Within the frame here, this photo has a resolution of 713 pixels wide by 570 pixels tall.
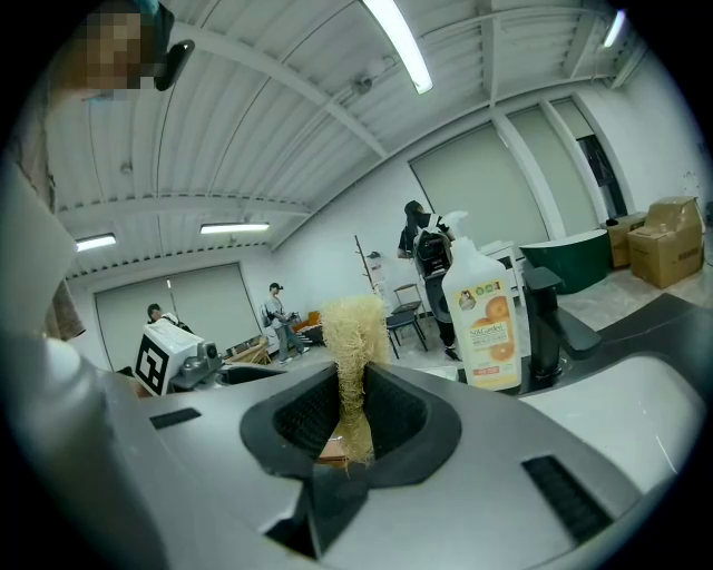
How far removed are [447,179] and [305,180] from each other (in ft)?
7.852

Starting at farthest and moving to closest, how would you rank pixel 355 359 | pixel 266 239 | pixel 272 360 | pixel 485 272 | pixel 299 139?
pixel 266 239 → pixel 272 360 → pixel 299 139 → pixel 485 272 → pixel 355 359

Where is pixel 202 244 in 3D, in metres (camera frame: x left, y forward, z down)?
(3.454, 2.987, -0.831)

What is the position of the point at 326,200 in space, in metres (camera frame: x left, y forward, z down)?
(0.578, 3.235, -1.645)

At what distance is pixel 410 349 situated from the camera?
6.604ft

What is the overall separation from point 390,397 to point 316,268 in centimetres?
391.2

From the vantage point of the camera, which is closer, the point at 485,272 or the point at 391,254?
the point at 485,272

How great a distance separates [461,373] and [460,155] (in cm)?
317.2

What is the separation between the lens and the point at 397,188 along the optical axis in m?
2.677

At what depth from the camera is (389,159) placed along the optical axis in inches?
102.94

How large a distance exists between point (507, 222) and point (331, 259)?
327.7 centimetres

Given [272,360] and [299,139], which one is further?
[272,360]

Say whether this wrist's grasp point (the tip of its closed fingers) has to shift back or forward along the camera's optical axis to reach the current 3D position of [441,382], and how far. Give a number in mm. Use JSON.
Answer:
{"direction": "back", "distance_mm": 38}

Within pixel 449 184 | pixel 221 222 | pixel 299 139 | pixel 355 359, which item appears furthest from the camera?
pixel 221 222

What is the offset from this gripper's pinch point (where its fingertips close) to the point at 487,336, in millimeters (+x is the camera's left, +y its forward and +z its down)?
(-205, 102, 31)

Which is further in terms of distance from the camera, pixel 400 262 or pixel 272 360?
pixel 272 360

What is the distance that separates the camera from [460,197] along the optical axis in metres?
2.223

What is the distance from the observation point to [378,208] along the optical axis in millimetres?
2915

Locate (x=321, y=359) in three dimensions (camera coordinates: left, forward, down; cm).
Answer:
(59.4, 277.8, 137.4)

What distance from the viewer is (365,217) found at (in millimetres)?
3058

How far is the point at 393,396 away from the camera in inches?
2.83

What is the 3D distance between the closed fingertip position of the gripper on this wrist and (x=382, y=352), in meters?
0.026

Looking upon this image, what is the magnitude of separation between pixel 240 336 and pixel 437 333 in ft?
14.075

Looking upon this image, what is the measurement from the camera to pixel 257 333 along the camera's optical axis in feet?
13.046

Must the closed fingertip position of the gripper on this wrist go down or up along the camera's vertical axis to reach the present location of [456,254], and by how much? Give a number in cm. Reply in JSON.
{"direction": "up", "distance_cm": 9.5}

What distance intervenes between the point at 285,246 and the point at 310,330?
92.28 inches

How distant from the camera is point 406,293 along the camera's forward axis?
8.316 feet
